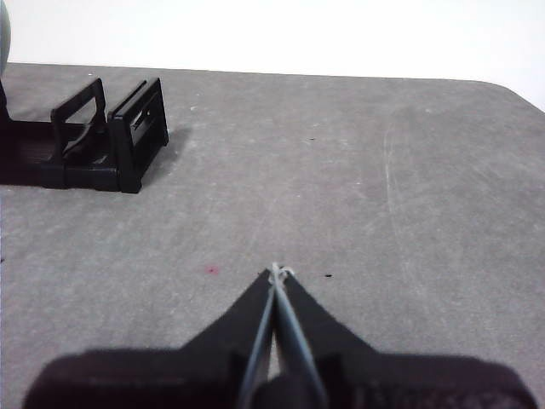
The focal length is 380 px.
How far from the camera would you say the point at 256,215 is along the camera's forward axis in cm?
35.0

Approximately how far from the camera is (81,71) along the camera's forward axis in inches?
26.81

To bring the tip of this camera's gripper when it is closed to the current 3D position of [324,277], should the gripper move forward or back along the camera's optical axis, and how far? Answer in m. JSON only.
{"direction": "forward", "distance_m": 0.155}

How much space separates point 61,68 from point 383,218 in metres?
0.638

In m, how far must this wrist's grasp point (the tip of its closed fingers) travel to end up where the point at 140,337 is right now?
0.148

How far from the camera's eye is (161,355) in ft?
0.185

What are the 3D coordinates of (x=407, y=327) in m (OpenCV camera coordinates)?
(0.084, 0.082, 0.254)

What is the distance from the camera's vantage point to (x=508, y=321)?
0.261 m

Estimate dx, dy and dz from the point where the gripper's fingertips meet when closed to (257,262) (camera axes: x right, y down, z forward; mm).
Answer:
(-17, 21, 165)

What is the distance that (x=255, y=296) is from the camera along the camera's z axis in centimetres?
10.5

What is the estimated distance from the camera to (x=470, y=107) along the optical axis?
0.596 metres

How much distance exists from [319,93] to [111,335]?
504 mm

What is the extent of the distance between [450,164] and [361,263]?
0.212 metres

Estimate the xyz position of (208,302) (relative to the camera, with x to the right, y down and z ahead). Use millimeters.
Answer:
(-49, 69, 265)

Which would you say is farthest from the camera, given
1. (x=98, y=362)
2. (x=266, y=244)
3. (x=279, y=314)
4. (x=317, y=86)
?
(x=317, y=86)

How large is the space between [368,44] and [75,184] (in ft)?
1.747

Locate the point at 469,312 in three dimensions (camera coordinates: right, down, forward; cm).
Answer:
(13.1, 7.5, 26.6)

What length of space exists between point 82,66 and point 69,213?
18.90 inches

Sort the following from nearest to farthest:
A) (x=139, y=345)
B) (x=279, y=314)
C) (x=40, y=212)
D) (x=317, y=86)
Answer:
(x=279, y=314) < (x=139, y=345) < (x=40, y=212) < (x=317, y=86)

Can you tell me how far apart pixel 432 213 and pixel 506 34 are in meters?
0.485

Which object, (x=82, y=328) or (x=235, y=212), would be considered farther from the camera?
(x=235, y=212)

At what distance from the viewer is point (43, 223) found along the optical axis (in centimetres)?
32.8

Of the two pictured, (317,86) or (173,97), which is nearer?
(173,97)

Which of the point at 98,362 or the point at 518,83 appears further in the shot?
the point at 518,83

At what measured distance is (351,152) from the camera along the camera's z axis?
0.459 metres

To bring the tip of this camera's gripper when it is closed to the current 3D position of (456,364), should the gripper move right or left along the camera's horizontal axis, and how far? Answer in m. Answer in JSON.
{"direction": "right", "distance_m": 0.026}

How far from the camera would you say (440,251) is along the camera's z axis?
0.317 m
